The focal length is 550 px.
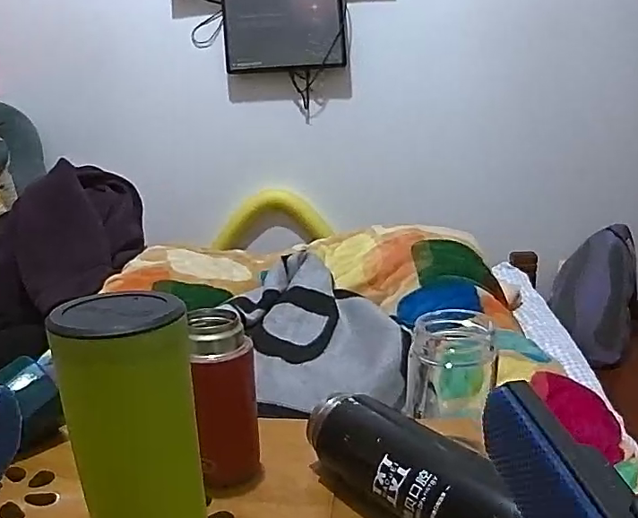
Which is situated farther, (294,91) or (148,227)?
(148,227)

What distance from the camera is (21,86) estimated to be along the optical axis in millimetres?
1842

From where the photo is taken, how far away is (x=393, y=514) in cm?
33.1

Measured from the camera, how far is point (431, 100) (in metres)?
1.814

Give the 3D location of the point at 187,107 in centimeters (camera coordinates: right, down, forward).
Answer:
(-45.5, -53.4, 185.8)

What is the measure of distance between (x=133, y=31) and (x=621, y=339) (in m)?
2.017

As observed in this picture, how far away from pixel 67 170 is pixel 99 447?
1.033m

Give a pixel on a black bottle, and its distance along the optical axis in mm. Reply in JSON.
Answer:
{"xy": [426, 494], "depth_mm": 305}

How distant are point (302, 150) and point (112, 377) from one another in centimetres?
172.7

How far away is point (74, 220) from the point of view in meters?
1.072

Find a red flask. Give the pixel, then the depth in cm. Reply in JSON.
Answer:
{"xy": [226, 400], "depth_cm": 37.1}

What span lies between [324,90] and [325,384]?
1.390 m

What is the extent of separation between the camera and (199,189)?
6.388 feet

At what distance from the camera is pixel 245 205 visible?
6.362ft

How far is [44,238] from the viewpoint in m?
1.045

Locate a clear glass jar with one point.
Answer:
(450, 368)

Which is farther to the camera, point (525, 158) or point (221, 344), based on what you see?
point (525, 158)

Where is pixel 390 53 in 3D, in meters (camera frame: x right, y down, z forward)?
(0.253, -0.687, 1.773)

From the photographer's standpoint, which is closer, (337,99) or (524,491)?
(524,491)

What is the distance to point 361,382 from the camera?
0.635 meters
